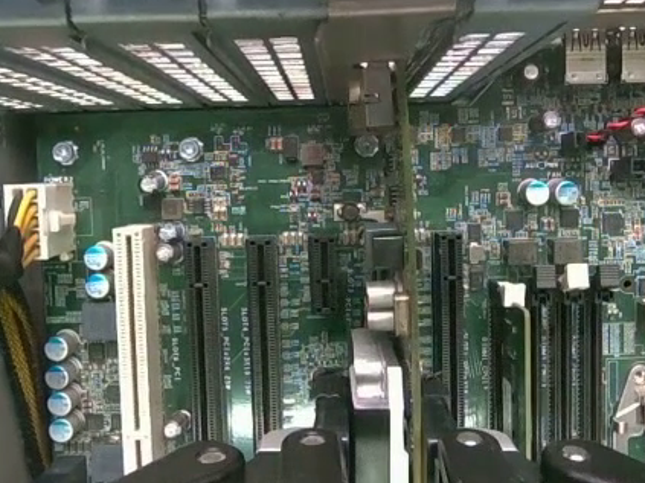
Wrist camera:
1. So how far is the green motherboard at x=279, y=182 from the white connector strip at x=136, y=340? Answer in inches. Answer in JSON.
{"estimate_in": 2.7}
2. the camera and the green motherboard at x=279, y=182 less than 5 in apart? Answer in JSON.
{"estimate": false}
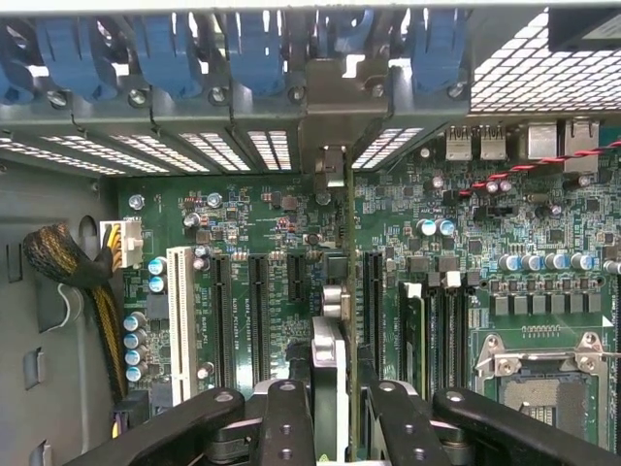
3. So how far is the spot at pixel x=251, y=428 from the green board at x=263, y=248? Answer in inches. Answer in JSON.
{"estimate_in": 4.8}
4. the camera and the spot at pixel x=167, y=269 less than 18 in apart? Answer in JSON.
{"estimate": true}
